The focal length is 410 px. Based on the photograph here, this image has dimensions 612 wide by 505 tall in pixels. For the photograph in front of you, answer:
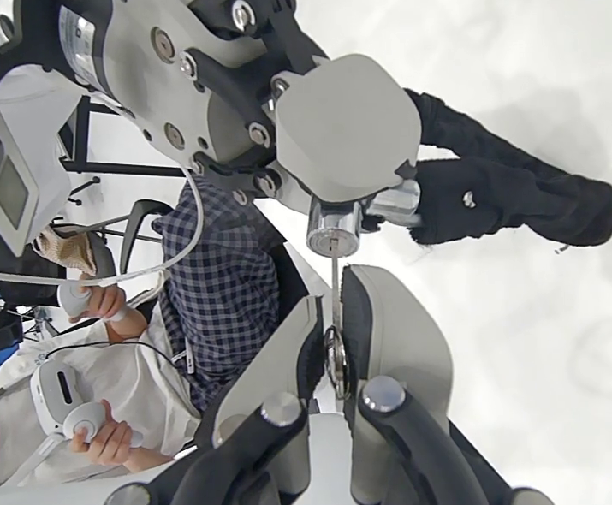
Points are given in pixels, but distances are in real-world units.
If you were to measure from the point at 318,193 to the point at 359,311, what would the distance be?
45 millimetres

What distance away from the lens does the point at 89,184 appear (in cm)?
362.7

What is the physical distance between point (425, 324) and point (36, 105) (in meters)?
0.300

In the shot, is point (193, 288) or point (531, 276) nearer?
point (531, 276)

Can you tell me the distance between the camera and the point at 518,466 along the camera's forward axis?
1.167 feet

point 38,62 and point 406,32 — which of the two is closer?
point 38,62

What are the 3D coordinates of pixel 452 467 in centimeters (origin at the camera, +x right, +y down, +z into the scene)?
(2.4, 3.6, 6.3)

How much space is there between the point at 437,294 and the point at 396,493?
36.6cm

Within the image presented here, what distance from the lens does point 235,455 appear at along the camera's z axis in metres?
0.072

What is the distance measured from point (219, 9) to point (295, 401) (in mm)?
125

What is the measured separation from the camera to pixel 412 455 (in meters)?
0.066

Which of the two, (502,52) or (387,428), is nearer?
(387,428)

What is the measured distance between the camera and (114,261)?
213.2 centimetres

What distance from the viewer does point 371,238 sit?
48.4cm

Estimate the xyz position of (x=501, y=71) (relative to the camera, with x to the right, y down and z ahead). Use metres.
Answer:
(0.171, -0.161, 0.357)

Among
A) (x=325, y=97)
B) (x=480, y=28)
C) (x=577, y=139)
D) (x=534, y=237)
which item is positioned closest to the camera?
(x=325, y=97)

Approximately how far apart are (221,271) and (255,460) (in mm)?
656

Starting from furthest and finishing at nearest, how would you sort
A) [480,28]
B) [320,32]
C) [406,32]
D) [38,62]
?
[320,32] → [406,32] → [480,28] → [38,62]

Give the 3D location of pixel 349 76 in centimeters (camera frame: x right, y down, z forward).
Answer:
(1.5, -6.0, 14.5)

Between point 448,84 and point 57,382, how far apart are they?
83.2 cm

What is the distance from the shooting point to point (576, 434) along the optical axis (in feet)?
1.033

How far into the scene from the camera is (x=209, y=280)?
2.326 ft

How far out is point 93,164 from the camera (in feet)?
3.381
